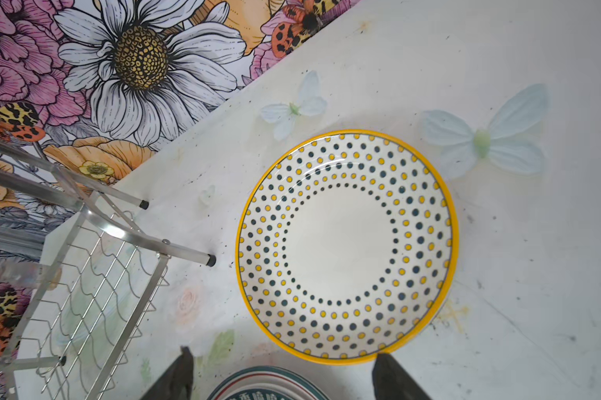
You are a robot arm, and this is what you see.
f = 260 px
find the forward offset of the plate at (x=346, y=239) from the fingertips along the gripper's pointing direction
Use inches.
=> 6.8
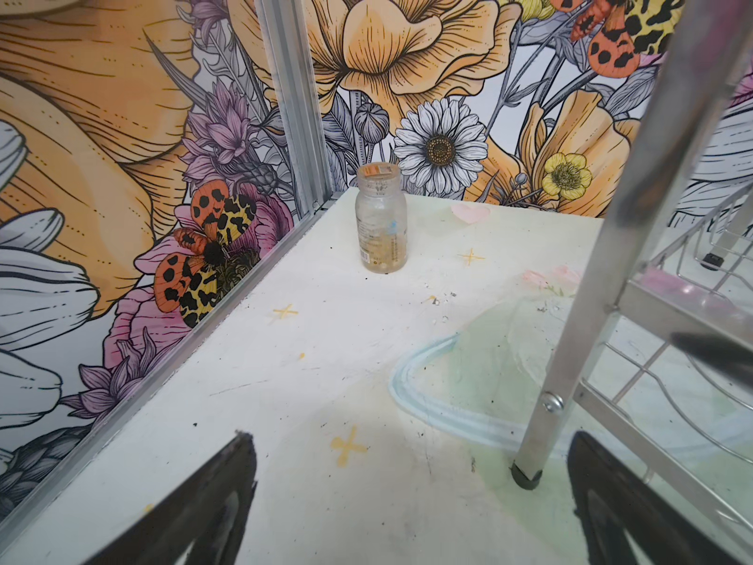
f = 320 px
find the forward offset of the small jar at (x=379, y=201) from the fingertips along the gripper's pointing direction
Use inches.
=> 7.9
